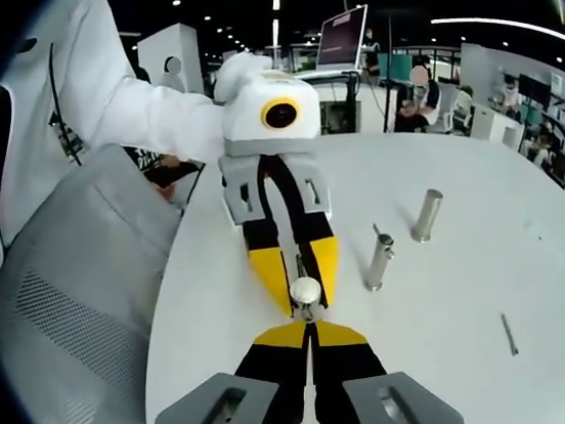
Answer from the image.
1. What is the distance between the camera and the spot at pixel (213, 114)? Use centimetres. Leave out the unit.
22
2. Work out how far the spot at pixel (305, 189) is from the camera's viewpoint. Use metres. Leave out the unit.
0.17
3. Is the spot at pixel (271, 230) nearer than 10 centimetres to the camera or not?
No
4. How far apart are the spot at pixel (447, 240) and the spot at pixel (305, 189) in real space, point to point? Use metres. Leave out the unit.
0.20
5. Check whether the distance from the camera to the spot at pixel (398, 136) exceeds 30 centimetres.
Yes
